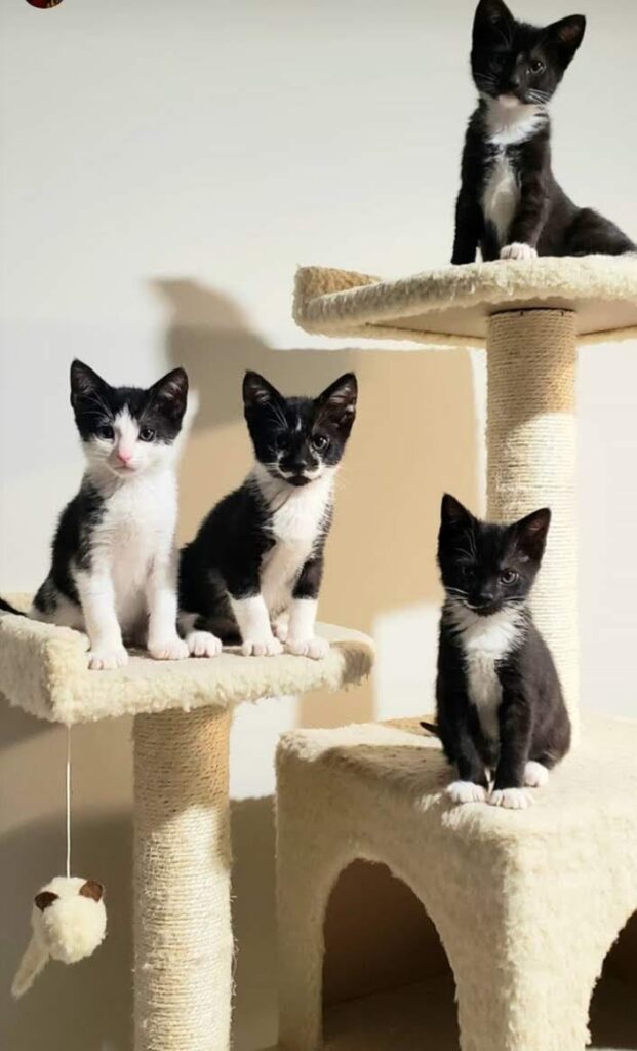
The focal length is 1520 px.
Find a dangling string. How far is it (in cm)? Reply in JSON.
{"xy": [69, 802], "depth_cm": 133.1}
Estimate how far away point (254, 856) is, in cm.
151.1
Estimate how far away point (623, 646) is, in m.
1.68
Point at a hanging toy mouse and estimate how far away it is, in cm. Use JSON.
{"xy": [62, 927], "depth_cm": 113.5}
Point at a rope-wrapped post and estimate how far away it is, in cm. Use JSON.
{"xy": [538, 458], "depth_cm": 129.6}
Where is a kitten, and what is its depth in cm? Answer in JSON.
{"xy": [495, 659], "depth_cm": 115.5}
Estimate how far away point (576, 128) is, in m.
1.64
